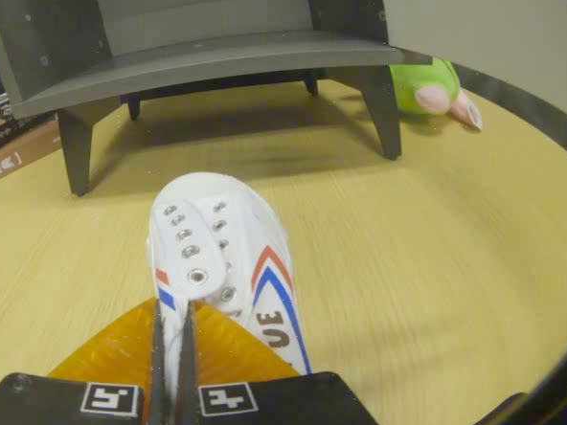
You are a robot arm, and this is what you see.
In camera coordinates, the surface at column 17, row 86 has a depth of 6.6in.
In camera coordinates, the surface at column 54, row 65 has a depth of 8.6in.
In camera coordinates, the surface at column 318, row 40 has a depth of 10.6in.
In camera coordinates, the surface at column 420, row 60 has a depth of 8.7in.
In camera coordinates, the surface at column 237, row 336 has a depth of 4.5in.
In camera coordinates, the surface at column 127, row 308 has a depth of 7.0in.
